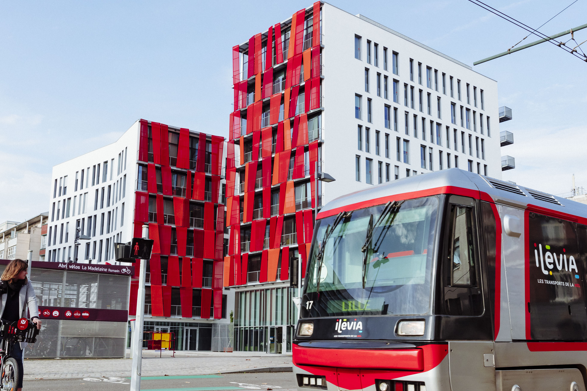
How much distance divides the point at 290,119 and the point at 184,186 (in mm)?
14425

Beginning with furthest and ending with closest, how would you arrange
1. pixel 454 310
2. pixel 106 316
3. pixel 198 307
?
pixel 198 307
pixel 106 316
pixel 454 310

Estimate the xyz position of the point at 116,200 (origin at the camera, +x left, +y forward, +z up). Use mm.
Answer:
(17214, 63764, -463)

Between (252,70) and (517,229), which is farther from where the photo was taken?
(252,70)

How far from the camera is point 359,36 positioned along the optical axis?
54265 mm

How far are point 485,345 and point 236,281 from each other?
165ft

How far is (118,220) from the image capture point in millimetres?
62069

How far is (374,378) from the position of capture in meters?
7.10

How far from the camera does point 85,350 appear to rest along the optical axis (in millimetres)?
27538

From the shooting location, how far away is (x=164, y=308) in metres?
58.3

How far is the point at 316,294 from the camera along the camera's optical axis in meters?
8.19

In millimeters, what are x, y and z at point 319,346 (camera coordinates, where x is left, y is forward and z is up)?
(-307, 7772, -1809)

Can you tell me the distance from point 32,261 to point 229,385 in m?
15.0

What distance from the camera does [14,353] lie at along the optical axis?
782 centimetres

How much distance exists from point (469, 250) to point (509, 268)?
2.40 ft

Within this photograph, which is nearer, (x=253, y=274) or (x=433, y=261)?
(x=433, y=261)

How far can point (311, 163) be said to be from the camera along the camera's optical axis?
5128 centimetres

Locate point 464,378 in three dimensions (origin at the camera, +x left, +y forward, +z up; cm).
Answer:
(-181, 685, -193)

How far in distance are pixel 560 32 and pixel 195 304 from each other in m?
53.0

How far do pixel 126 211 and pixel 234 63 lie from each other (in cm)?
1694

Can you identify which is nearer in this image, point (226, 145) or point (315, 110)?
point (315, 110)

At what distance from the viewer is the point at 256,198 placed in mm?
56182

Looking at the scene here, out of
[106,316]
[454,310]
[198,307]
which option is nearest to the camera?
[454,310]
